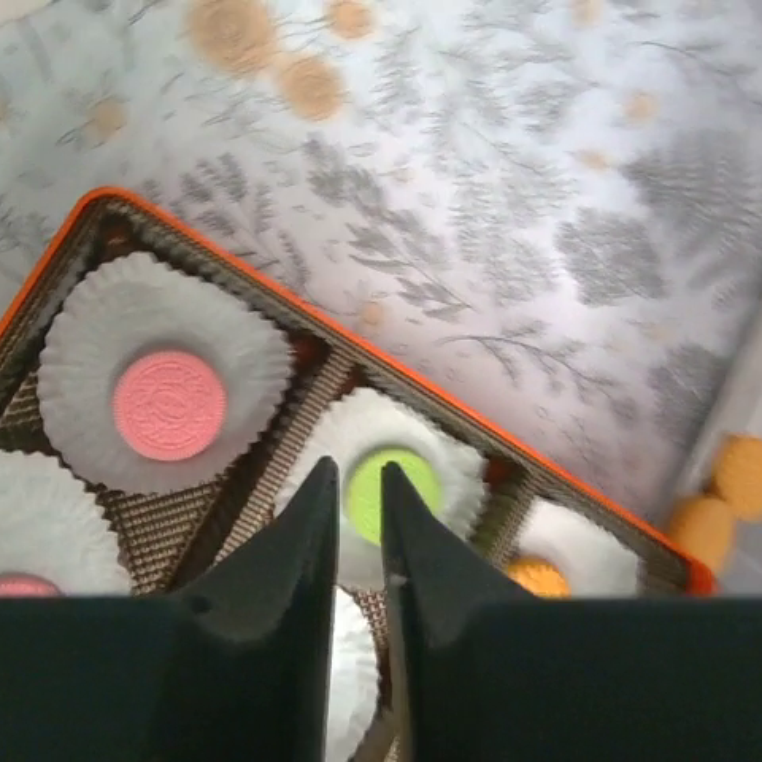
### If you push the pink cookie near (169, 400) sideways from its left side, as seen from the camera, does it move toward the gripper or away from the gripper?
toward the gripper

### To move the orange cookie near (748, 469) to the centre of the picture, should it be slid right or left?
left

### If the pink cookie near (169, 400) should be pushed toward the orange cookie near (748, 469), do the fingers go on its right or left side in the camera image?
left

